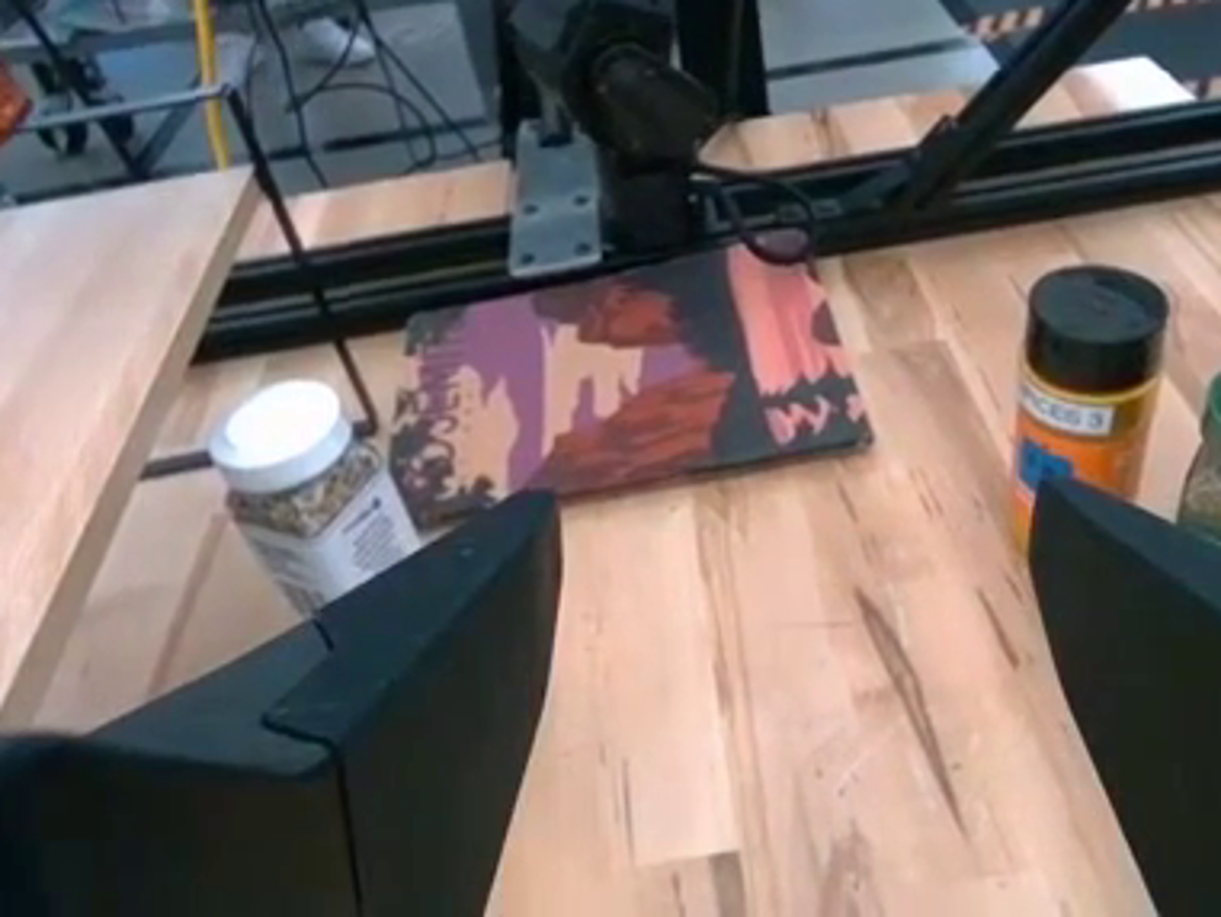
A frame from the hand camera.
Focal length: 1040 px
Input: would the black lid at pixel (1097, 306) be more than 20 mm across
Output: yes
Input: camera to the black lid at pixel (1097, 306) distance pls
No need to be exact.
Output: about 339 mm
